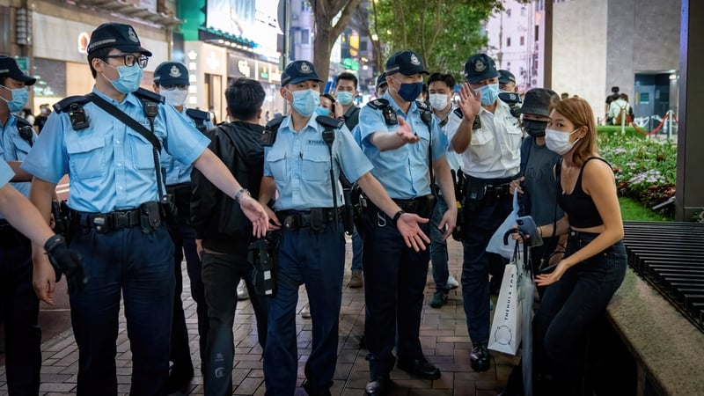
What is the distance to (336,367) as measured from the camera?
5.32 metres

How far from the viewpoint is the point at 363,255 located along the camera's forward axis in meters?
4.91

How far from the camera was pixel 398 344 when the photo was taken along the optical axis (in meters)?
5.16

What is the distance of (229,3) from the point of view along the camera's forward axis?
101 feet

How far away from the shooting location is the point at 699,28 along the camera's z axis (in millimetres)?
7039

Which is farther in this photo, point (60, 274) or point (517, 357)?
point (517, 357)

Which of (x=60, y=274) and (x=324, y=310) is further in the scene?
(x=324, y=310)

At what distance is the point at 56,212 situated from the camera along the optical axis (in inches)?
151

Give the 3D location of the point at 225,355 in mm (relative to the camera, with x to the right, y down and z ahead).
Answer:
(-779, 974, 4301)

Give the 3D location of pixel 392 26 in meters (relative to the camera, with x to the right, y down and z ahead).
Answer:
(1.77, -7.42, 30.23)

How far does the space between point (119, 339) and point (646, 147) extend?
980 centimetres

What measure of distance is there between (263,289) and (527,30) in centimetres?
8003

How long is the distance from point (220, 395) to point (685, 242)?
154 inches

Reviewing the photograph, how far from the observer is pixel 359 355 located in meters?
5.60

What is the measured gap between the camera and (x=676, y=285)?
427 centimetres

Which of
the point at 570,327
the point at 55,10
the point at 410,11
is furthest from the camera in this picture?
the point at 410,11

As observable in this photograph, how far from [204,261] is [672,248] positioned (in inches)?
141

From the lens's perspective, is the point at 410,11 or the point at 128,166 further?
the point at 410,11

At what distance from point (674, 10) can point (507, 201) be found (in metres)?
30.5

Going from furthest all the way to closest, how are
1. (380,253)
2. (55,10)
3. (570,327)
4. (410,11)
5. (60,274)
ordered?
(410,11)
(55,10)
(380,253)
(570,327)
(60,274)

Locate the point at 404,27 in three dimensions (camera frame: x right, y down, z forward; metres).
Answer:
(1.79, -5.83, 23.89)

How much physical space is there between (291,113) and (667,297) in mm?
2631

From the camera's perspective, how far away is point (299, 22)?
184ft
